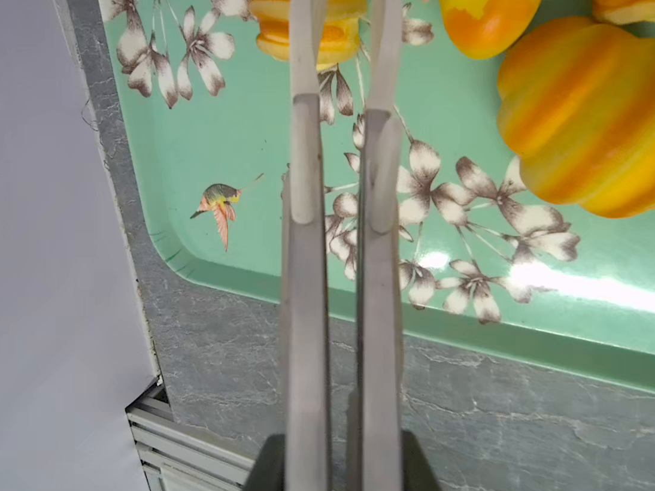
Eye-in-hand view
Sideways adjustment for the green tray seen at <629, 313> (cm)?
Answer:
Close to 15.9 centimetres to the right.
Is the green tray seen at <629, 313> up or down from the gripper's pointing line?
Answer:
It's down in the gripper's frame.
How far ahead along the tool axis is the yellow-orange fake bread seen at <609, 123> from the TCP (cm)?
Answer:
The yellow-orange fake bread seen at <609, 123>: 8.7 centimetres.
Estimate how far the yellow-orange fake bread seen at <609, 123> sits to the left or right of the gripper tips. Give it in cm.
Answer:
It's 10.4 centimetres to the right.
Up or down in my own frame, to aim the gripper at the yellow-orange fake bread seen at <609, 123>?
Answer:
Move the gripper up.
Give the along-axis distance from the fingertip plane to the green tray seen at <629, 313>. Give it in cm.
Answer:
Approximately 10.8 centimetres.
